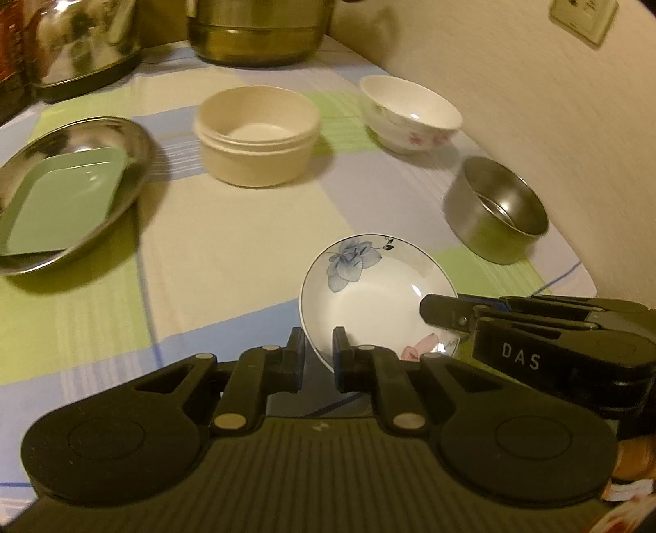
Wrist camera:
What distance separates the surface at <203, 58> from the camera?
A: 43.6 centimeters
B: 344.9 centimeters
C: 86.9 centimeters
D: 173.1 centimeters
A
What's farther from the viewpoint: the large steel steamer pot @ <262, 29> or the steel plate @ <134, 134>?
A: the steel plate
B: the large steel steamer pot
B
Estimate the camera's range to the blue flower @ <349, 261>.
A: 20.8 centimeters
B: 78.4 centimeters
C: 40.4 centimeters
A
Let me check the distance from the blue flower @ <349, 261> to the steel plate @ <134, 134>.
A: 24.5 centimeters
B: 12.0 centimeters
A
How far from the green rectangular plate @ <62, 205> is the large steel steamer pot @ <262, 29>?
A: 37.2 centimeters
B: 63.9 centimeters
A
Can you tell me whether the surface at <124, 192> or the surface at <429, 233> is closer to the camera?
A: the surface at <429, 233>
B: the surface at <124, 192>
B
